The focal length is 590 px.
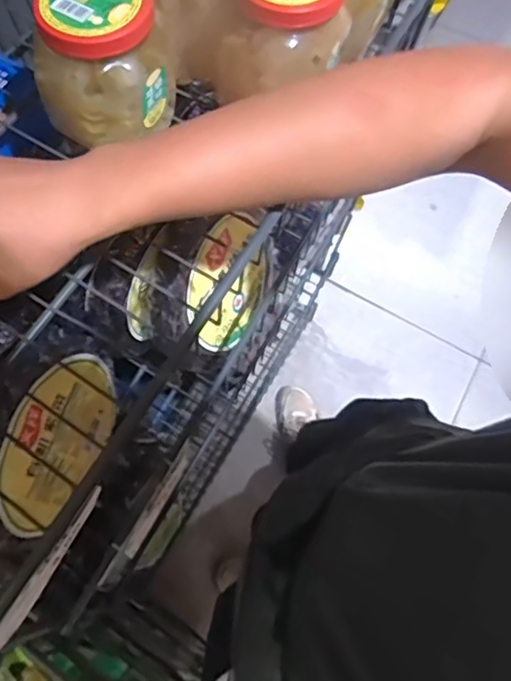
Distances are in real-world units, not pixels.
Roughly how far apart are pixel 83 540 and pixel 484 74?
607 mm

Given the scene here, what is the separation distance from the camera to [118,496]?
726mm

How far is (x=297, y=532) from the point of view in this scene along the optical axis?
0.541 meters

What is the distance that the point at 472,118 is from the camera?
0.321 metres

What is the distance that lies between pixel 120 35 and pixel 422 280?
1549 millimetres

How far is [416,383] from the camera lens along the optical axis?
5.525 feet

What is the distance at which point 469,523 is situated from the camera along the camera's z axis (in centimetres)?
36.6

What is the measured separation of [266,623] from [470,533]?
0.864ft

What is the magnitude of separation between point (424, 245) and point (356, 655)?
1.497m

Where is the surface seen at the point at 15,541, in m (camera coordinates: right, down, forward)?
(-0.228, 0.184, 0.573)

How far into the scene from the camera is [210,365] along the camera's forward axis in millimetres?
702

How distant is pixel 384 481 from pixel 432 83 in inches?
11.39

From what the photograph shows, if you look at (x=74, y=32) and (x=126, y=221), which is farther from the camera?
(x=74, y=32)

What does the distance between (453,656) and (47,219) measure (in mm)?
295

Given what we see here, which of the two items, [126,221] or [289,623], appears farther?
[289,623]

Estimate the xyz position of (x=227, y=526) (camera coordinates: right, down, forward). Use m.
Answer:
(-0.079, 0.431, 1.532)

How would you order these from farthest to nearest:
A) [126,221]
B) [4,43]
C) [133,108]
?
[4,43]
[133,108]
[126,221]

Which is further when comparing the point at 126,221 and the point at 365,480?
the point at 365,480

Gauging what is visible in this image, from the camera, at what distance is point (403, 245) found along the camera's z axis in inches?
69.68

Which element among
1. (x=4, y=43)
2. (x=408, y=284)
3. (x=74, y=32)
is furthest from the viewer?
(x=408, y=284)

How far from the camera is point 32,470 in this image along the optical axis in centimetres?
55.6

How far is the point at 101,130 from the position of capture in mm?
444

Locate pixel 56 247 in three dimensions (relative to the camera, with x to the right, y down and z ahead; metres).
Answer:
(-0.114, -0.054, 0.320)
